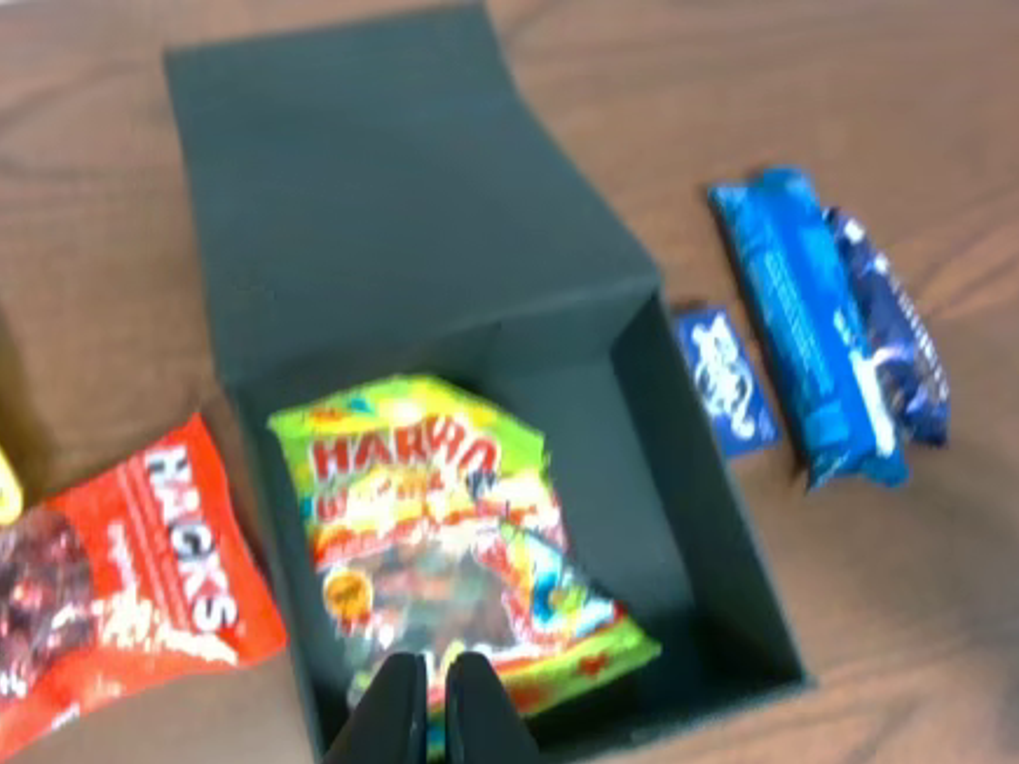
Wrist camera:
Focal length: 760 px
Tip to tip, the small blue packet near column 792, row 273 measures about 6.8in.
Between the red packet near column 90, row 601 and the small blue packet near column 792, row 273, the one closer to the camera is the red packet.
